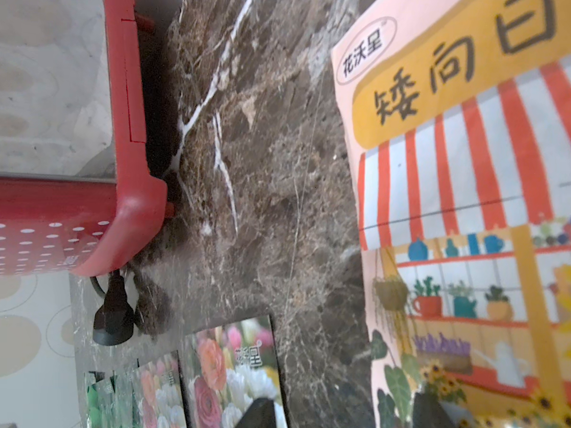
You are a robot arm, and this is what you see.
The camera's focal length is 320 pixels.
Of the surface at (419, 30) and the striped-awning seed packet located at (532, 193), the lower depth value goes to the striped-awning seed packet located at (532, 193).
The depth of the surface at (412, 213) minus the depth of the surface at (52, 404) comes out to -24.8 inches.
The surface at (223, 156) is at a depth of 7.9 inches.
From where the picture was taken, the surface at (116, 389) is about 16.7 inches away.
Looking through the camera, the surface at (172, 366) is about 10.5 inches away.
